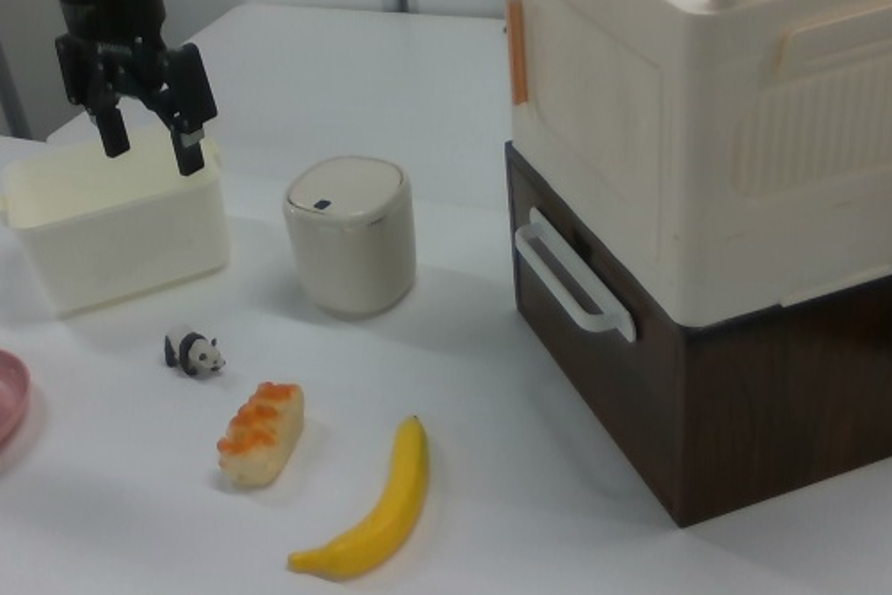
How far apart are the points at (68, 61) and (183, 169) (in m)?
0.134
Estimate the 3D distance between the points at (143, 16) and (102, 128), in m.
0.127
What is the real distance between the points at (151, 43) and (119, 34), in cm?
2.6
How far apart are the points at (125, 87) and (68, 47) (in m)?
0.065
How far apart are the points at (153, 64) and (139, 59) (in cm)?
1.3
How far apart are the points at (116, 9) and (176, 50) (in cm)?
5.1
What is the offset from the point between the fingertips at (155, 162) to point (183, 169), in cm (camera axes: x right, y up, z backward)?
3.0, -0.9, 3.9
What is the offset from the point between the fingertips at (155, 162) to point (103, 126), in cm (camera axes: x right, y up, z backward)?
-4.4, 3.0, -0.7
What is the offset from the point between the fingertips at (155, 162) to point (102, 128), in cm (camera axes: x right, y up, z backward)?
-4.5, 2.8, -0.6
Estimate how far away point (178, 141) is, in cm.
82.9
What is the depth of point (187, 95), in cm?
79.7
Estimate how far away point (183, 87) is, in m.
0.794
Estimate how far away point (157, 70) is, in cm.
82.4
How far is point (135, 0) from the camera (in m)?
0.787
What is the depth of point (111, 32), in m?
0.788
